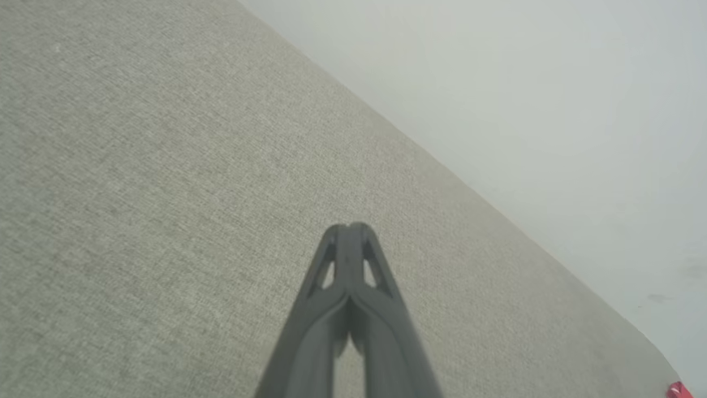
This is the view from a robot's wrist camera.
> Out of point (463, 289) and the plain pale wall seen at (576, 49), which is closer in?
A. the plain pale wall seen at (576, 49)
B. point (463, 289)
B
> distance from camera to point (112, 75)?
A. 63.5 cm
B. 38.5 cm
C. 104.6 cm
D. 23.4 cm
D
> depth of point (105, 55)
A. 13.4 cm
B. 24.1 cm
B
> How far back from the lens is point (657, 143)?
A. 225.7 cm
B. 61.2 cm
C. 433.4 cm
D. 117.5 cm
B
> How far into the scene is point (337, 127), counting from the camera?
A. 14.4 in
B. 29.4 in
A
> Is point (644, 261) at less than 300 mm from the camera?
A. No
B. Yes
A
